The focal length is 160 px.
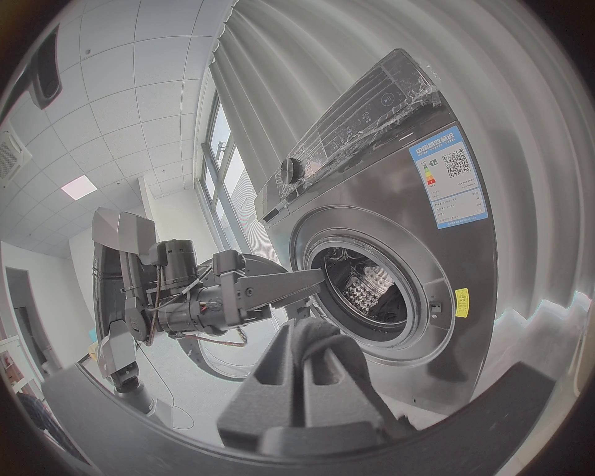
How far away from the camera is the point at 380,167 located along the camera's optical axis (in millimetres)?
197

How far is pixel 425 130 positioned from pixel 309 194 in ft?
0.771

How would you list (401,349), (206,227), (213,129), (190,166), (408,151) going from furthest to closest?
(206,227)
(190,166)
(213,129)
(401,349)
(408,151)

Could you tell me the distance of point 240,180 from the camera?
7.180 feet

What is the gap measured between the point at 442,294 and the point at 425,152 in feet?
0.674

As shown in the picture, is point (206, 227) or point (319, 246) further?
point (206, 227)

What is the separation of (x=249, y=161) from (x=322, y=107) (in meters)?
0.739

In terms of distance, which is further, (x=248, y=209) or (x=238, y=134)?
(x=248, y=209)

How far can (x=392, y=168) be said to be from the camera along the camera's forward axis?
0.186 m

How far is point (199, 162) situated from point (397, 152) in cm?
385.1

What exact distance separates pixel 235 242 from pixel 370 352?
3.325 meters

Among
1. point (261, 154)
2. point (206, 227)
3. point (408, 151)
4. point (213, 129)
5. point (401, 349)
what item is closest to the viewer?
point (408, 151)

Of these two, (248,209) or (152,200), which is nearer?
(248,209)

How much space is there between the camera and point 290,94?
70.8 centimetres

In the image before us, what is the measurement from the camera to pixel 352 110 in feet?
0.617

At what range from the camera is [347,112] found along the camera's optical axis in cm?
19.5

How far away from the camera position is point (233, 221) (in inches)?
107.25

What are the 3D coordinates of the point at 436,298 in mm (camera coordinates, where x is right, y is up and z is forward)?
(221, -97, 197)

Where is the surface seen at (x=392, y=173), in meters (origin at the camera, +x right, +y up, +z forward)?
(0.127, 0.087, 0.188)

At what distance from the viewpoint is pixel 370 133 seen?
7.00 inches

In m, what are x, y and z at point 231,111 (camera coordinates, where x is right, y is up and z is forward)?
(-0.579, 1.100, 1.117)

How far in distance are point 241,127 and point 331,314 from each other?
1411 millimetres

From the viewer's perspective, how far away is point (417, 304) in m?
0.228
